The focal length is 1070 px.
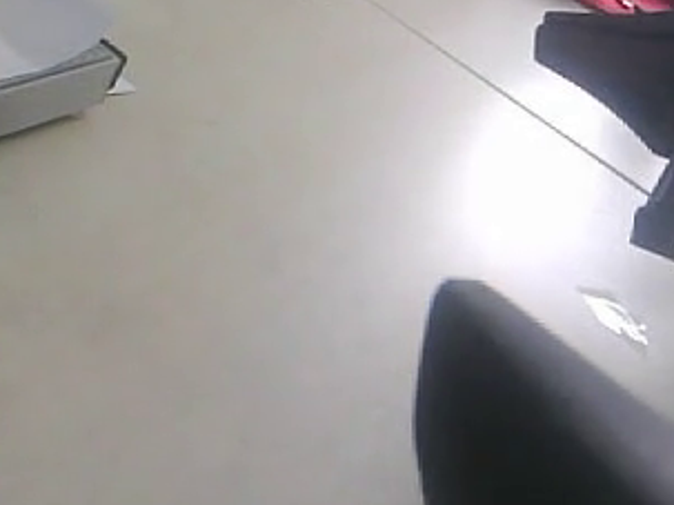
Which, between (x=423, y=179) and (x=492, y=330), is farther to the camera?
(x=423, y=179)

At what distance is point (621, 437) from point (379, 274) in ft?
1.68

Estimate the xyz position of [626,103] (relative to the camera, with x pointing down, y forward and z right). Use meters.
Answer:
(-0.065, 0.478, 0.122)

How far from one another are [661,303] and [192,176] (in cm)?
32.7

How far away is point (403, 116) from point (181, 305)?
317 millimetres

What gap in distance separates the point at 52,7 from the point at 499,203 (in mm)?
331

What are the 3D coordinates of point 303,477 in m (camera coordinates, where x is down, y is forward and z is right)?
(0.091, 0.463, -0.015)

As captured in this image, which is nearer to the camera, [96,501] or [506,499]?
[506,499]

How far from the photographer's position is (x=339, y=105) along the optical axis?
2.425ft

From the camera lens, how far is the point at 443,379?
0.12m

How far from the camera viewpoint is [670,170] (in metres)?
0.45

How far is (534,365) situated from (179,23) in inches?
25.70

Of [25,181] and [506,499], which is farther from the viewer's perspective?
[25,181]

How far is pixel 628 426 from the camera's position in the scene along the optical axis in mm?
93

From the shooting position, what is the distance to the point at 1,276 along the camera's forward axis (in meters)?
0.46

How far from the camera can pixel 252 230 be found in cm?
57.7

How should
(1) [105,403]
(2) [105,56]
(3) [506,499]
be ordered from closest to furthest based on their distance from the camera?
1. (3) [506,499]
2. (1) [105,403]
3. (2) [105,56]

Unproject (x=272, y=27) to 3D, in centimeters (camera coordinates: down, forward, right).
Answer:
(-16.6, 78.5, -4.6)

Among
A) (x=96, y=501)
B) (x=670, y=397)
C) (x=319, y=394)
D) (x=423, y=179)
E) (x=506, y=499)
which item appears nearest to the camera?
(x=506, y=499)

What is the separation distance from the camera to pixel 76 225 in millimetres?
508

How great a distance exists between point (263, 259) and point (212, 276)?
4.0 cm

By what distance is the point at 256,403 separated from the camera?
1.577ft

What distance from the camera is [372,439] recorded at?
0.50 m
